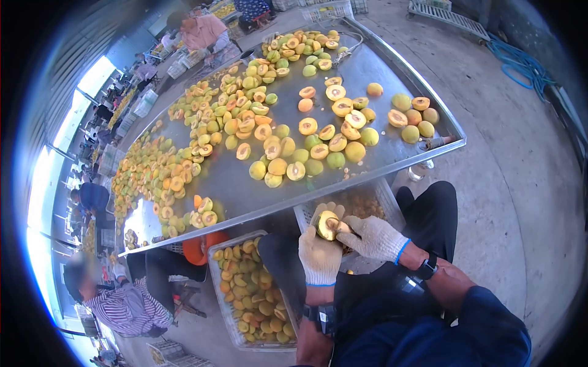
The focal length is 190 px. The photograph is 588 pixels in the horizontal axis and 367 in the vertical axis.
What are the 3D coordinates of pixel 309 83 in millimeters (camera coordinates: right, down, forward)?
(-8, -463, 738)

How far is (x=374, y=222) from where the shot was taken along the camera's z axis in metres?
0.369

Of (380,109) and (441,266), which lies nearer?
(441,266)

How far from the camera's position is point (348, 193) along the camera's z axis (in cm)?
95.3

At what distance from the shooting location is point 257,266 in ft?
2.385

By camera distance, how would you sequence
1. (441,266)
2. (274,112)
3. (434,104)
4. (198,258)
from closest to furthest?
(441,266)
(434,104)
(274,112)
(198,258)

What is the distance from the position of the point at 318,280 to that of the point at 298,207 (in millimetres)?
406

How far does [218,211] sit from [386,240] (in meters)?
0.617

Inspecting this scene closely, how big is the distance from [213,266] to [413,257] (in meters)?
0.828

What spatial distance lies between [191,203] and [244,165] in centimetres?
33.3

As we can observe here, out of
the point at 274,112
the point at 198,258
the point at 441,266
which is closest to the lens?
the point at 441,266

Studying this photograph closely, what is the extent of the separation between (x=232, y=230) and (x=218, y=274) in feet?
1.099

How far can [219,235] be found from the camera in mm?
970

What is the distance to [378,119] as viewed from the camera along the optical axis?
1.954 ft

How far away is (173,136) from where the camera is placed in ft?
3.210

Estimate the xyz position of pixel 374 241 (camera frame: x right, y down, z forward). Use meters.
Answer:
(0.124, 0.103, 0.346)

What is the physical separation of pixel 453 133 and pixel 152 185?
4.674 ft

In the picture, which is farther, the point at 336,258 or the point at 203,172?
the point at 203,172

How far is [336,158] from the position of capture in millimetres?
558

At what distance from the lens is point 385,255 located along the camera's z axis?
0.333 metres

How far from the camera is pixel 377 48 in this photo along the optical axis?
71.7cm

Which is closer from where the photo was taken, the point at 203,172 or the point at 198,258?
the point at 203,172

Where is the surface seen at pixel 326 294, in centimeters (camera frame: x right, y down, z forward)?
(3.3, 22.7, 36.0)
